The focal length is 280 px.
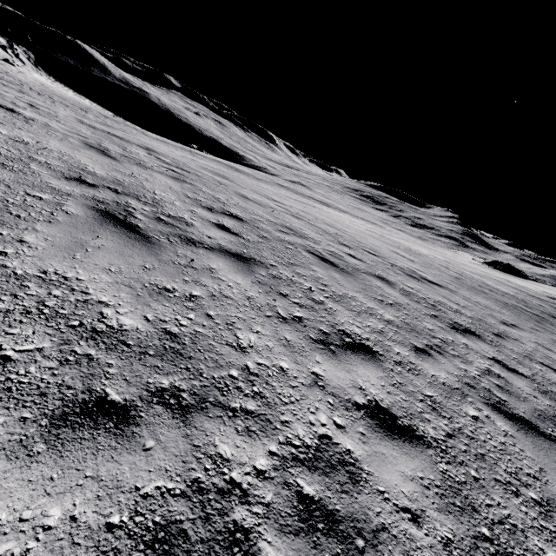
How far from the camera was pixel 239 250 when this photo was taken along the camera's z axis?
4.67 metres

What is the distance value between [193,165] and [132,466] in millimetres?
11688

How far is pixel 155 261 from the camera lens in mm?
3266

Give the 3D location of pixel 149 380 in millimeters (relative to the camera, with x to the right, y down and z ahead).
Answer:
(-881, 702, 1912)

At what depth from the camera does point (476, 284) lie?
13.9 metres

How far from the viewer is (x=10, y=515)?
44.4 inches

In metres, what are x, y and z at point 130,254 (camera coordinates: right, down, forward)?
(-1.68, -0.26, 3.17)

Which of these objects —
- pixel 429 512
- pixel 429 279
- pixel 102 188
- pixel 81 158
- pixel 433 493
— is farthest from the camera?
pixel 429 279

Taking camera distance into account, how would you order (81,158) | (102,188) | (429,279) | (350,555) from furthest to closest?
(429,279), (81,158), (102,188), (350,555)

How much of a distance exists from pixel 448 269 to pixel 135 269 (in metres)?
16.1

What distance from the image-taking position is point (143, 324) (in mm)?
2334

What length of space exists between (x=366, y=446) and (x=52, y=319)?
2552 mm

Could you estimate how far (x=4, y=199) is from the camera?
10.00ft

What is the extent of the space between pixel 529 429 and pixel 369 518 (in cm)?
313

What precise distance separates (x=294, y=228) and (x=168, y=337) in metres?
5.98

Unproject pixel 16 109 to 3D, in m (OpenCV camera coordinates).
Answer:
(-6.46, -4.16, 6.85)

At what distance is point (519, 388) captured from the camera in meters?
4.47

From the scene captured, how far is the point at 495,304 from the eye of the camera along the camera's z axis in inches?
422

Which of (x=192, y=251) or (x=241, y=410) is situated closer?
(x=241, y=410)

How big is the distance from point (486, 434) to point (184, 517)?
3.20 meters

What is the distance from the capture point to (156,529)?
1.27 m

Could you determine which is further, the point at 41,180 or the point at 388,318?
the point at 388,318

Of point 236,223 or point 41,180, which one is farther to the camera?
point 236,223
